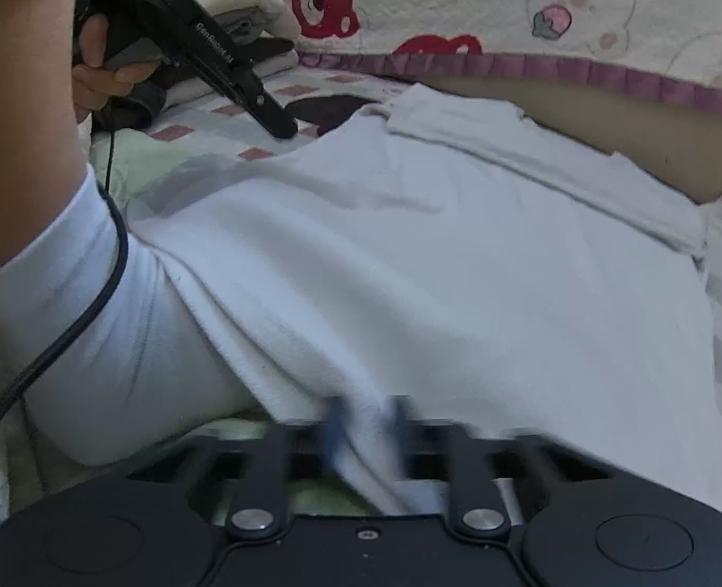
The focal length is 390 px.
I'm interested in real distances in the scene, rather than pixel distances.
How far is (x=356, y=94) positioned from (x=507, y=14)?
32.2cm

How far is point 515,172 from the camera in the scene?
16.70 inches

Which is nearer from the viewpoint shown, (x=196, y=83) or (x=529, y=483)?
(x=529, y=483)

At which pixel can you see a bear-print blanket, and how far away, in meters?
(530, 7), 0.498 meters

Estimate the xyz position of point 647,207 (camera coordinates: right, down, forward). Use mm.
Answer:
(354, -113, 387)

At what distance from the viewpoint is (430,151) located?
1.473ft

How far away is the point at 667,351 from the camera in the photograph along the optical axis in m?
0.23

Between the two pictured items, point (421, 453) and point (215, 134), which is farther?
point (215, 134)

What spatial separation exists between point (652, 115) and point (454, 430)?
0.67 meters

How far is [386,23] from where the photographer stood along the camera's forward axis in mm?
694

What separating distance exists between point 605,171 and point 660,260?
202mm

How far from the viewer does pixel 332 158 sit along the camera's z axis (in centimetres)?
42.8

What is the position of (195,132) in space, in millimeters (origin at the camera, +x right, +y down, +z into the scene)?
(-249, -246, 523)

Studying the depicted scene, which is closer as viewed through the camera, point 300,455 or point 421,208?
point 300,455

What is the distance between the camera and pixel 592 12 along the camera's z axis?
43.4 cm

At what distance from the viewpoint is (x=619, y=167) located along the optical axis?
0.48 m

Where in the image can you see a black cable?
(58,343)

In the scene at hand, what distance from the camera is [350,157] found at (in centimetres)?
42.9

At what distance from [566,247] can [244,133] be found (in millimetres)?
439
